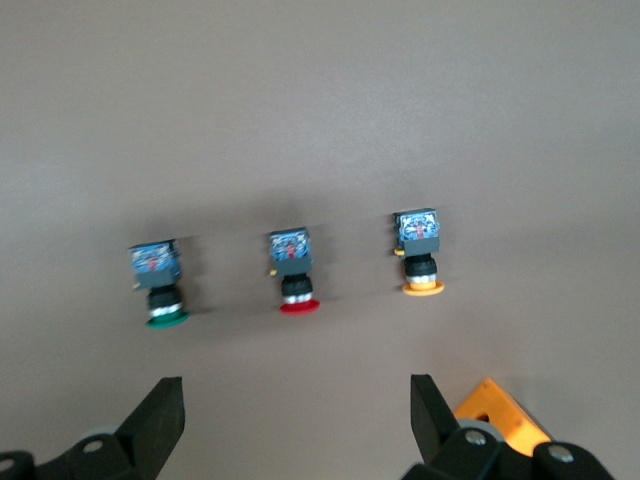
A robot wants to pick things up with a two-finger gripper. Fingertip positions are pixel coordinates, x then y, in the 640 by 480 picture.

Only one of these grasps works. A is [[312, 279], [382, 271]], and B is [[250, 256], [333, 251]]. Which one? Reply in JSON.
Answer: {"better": "B", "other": "finger_hits_object"}

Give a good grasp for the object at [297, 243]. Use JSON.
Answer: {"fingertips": [[263, 273], [323, 264]]}

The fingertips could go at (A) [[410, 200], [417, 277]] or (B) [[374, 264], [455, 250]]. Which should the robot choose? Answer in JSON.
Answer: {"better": "B", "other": "finger_hits_object"}

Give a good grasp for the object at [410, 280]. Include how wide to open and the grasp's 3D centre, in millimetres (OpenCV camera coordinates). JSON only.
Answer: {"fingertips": [[383, 254], [444, 245]], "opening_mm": 60, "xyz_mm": [88, 8, 371]}

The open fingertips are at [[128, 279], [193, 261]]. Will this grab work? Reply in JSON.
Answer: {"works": true}

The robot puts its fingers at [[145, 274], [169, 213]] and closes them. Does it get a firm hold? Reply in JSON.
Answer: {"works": false, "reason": "finger_hits_object"}

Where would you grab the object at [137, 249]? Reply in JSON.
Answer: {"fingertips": [[123, 256], [196, 264]]}

